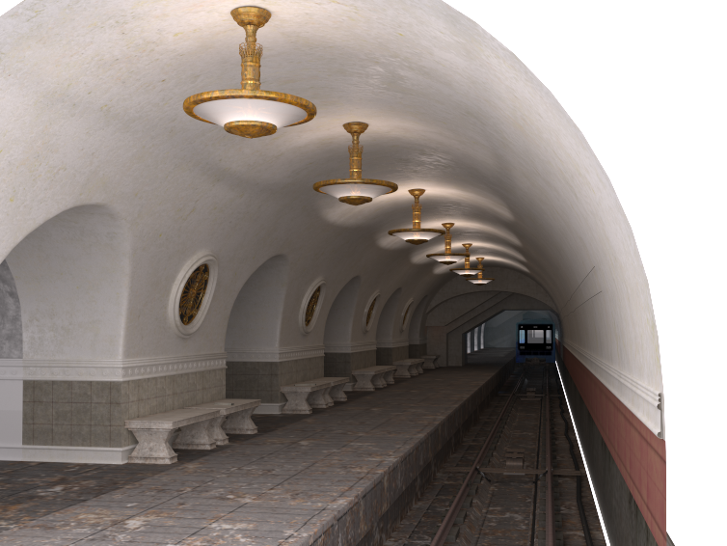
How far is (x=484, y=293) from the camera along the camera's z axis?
3458 cm

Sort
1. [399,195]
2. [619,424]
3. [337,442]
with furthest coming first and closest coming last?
[399,195] > [337,442] > [619,424]

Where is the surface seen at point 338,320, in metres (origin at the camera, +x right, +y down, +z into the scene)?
(-0.63, 1.23, 21.93)

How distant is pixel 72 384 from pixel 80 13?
539 cm

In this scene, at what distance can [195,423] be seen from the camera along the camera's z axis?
11316 millimetres

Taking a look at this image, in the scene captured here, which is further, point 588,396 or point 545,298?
point 545,298

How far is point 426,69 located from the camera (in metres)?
7.21

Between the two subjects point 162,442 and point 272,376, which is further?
point 272,376

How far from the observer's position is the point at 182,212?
10399 mm

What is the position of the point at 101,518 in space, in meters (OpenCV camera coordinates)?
(-2.20, 2.06, 7.16)

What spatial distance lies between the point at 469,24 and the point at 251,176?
6135mm

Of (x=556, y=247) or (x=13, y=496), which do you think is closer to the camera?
(x=13, y=496)

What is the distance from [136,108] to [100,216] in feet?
5.95

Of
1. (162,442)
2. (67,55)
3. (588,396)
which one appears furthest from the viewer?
(588,396)

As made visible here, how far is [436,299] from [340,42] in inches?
1071

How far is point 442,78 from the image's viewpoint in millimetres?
7243

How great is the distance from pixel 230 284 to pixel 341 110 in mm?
4409

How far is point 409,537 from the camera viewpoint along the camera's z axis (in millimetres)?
10563

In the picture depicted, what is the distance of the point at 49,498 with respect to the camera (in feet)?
26.4

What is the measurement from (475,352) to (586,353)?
43.0m

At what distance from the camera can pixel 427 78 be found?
7.50 meters

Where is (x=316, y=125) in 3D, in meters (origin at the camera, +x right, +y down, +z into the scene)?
(-0.54, -1.72, 10.11)

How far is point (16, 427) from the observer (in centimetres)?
1037
